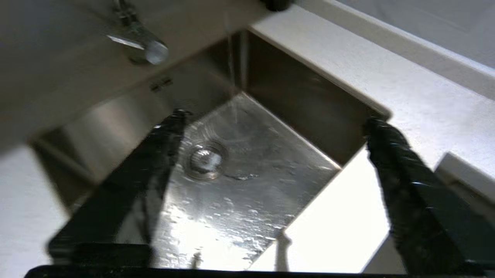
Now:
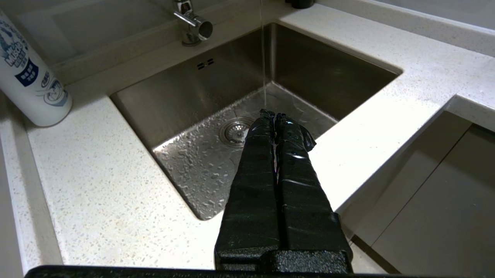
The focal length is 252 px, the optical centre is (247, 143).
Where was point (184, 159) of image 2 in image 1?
hidden
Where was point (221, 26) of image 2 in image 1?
[179, 35]
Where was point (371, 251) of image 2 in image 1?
hidden
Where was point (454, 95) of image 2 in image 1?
[447, 152]
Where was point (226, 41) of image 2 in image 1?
[187, 57]
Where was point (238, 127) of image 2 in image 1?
[205, 152]
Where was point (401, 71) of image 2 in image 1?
[390, 114]
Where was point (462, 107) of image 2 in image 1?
[453, 164]
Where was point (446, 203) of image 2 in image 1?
hidden
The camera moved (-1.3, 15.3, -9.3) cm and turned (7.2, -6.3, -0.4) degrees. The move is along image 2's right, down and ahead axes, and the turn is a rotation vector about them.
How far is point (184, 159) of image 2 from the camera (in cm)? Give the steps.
Same point in image 1: hidden, so can't triangulate
Estimated depth ≈ 66.1 cm
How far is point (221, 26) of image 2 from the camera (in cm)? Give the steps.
Same point in image 1: (179, 35)
Lens distortion: small
Without the rotation = (179, 35) rotated by (-7.2, 6.3, 0.4) degrees = (211, 72)
Disparity in y = 72 - 26 = 46 px
Pixels from centre = 72 - 143 = -71 px
Depth = (focal length * move down - pixels from centre * move ahead) / disparity = (252 * 15.3 - (-71) * (-9.3)) / 46 = (3855.6 - 660.3) / 46 = 3195.3 / 46 = 69.5 cm
